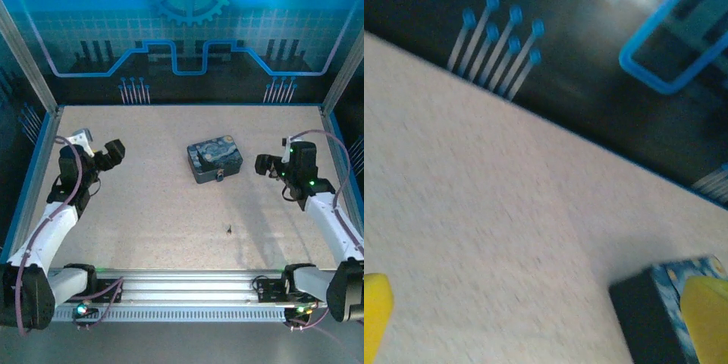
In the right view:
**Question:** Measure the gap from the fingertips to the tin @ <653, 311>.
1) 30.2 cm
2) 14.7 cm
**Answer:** 1)

